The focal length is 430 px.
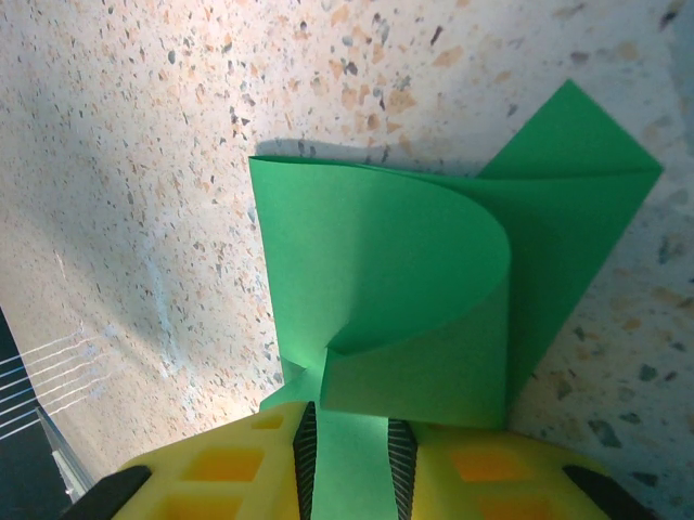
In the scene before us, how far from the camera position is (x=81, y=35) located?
13.5cm

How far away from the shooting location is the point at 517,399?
0.071 meters

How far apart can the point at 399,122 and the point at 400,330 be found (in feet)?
0.124

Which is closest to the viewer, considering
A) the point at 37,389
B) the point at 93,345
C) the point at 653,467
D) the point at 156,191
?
the point at 653,467

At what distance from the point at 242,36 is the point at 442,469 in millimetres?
89

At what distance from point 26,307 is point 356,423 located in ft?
1.374

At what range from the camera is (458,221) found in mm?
65

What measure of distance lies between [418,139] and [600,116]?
26 millimetres

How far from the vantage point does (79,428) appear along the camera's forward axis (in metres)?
0.413

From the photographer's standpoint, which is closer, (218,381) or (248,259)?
(248,259)

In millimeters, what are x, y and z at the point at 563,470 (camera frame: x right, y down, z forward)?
(31, 30, 60)

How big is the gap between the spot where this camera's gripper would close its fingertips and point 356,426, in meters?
0.006

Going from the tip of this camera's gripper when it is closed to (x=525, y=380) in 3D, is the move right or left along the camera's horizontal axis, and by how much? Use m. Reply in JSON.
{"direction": "right", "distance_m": 0.027}

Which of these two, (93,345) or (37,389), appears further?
(37,389)

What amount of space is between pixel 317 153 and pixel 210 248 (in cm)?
5.5

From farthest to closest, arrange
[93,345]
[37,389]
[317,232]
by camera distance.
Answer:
[37,389] > [93,345] > [317,232]

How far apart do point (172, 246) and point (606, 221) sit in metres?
0.126

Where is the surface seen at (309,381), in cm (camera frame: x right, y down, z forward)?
(-1.0, 2.9, 10.6)

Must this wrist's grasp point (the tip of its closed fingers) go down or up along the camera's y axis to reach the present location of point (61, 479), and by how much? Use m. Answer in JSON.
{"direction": "down", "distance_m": 0.316}

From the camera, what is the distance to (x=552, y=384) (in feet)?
0.217

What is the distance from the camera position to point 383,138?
0.238 ft

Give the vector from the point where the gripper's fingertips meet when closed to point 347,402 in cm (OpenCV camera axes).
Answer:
(-0.2, -0.6, -0.6)

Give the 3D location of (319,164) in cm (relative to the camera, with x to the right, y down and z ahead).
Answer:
(-0.6, -1.9, 8.0)

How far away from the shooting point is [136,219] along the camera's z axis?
0.502ft

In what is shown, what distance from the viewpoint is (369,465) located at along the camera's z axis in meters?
0.099

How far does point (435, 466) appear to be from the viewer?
0.062 metres

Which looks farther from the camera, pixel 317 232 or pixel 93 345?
pixel 93 345
